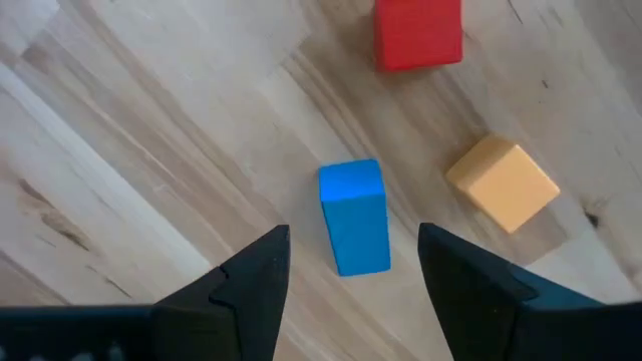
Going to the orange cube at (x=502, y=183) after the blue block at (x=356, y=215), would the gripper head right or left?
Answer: Right
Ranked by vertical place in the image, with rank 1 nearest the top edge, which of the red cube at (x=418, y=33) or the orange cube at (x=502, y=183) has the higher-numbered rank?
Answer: The orange cube
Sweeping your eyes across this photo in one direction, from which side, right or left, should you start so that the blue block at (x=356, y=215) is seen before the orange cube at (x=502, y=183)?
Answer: Left
